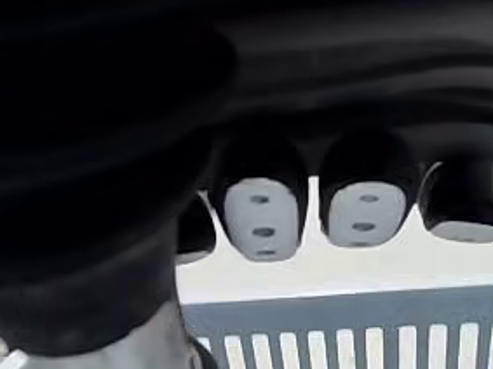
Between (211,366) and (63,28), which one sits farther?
(211,366)

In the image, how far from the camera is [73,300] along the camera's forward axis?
0.224ft

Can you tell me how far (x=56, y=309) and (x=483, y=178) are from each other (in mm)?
73

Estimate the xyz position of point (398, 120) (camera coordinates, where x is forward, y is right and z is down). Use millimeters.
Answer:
(88, 25, -10)

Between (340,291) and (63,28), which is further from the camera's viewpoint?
(340,291)

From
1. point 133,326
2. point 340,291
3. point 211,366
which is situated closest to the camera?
point 133,326

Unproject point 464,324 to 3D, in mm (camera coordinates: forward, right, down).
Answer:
(262, 112, 72)

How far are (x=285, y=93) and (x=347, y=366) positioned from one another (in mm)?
229

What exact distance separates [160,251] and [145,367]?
0.024 m

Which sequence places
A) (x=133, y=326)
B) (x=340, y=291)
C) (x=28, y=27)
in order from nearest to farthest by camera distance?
(x=28, y=27) → (x=133, y=326) → (x=340, y=291)

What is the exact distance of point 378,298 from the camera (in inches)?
10.25

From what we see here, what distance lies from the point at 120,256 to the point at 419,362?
0.806 feet

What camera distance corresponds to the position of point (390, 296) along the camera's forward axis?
0.852 ft

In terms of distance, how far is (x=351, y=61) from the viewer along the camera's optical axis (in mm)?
82

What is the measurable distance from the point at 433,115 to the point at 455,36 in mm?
13

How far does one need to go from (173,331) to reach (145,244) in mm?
22

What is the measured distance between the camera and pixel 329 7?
0.258ft

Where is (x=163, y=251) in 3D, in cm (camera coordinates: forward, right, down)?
(7.2, -1.1, 0.9)

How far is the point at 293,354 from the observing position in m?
0.305

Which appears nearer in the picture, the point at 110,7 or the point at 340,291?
the point at 110,7

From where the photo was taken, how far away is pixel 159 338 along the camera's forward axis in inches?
3.21

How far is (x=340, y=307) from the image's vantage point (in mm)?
265

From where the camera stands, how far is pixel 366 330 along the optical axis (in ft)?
0.875
